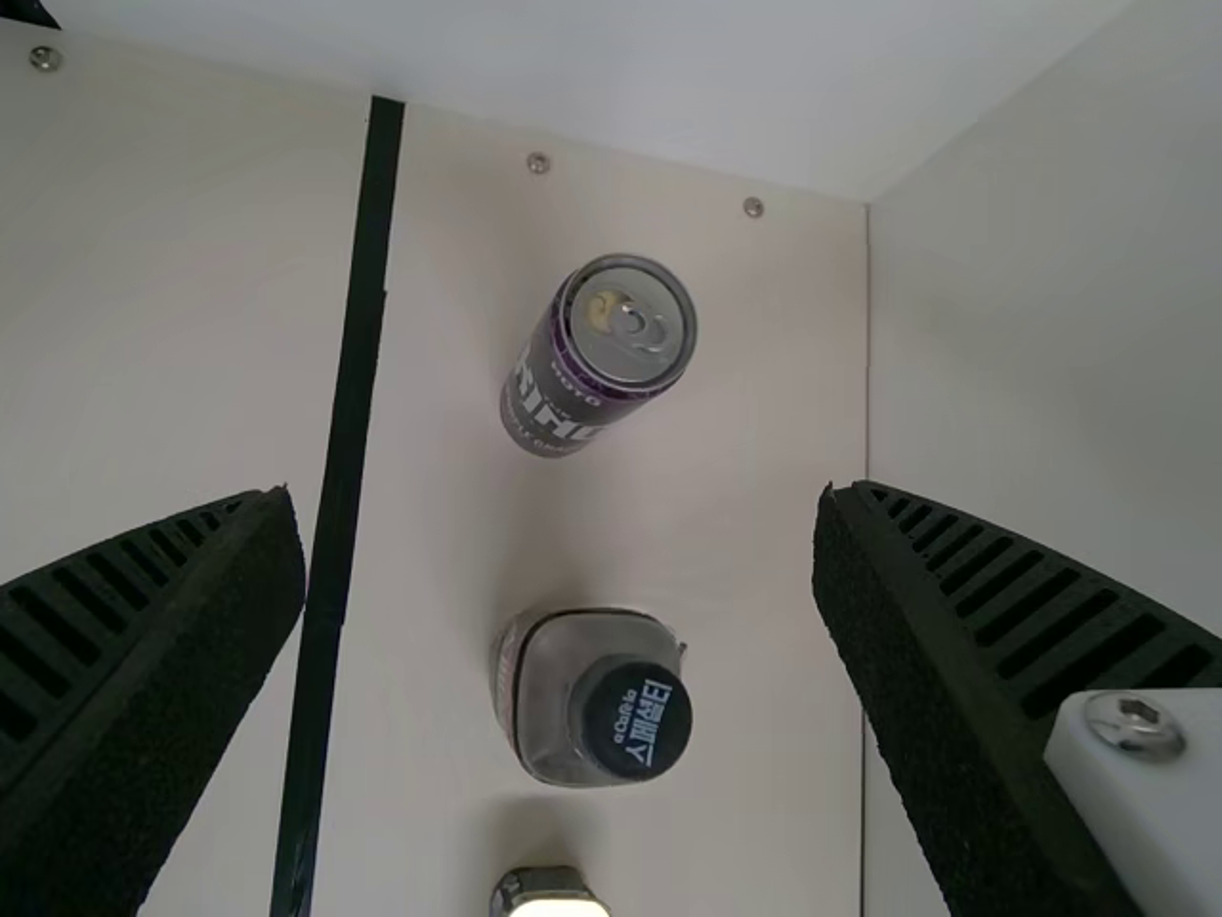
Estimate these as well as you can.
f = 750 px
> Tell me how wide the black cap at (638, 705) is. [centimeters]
3.7 centimetres.
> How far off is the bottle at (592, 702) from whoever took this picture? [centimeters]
24.4 centimetres.
